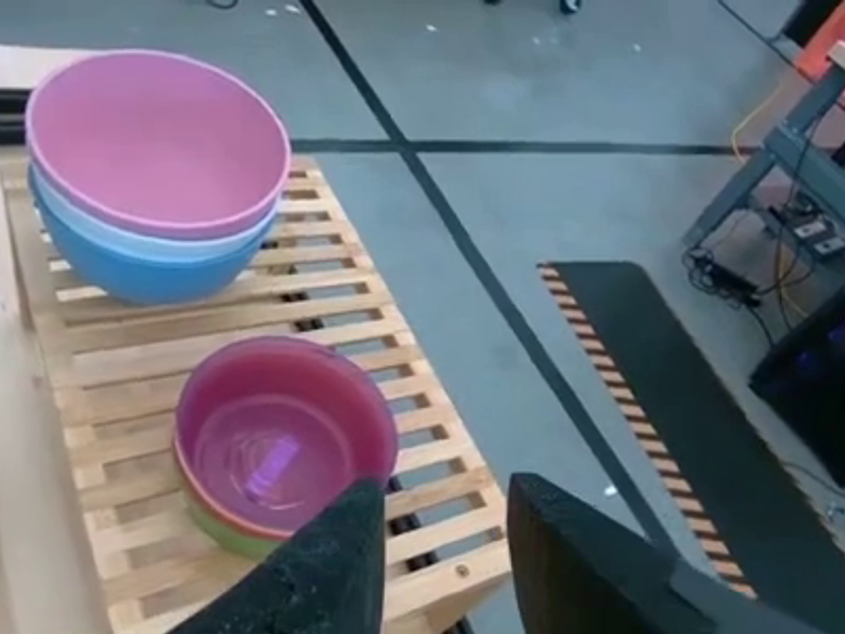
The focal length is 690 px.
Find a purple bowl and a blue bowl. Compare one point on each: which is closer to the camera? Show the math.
Purple bowl: pixel (155, 136), depth ~ 44.0 cm
Blue bowl: pixel (146, 282), depth ~ 39.5 cm
Compare the depths: 39.5 < 44.0
Answer: blue bowl
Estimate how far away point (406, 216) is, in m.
2.260
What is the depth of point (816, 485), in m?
2.086
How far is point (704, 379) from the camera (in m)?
2.226
